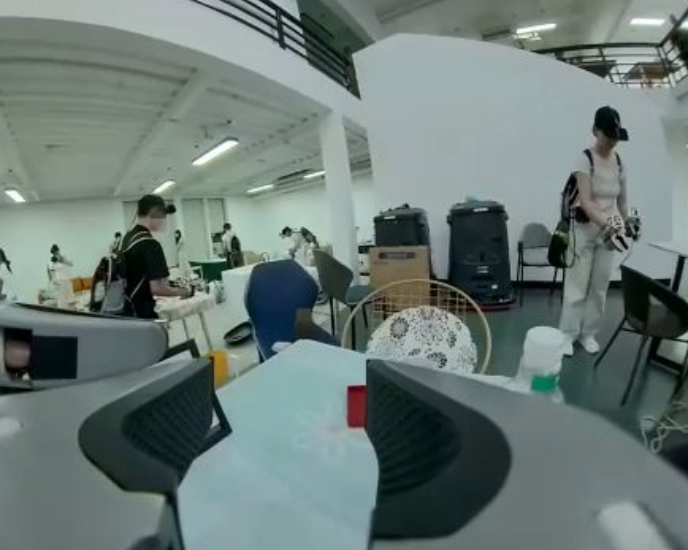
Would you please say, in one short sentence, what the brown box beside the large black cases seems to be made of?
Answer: It seems to be made of cardboard.
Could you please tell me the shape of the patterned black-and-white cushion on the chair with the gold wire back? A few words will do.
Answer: Round
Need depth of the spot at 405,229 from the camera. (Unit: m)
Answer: 2.56
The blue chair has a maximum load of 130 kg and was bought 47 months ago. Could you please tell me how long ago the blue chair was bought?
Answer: 47 months ago
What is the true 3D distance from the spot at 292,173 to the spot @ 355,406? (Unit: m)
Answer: 5.52
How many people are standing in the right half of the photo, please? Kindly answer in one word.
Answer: One
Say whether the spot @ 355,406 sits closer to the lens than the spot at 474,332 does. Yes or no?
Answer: Yes
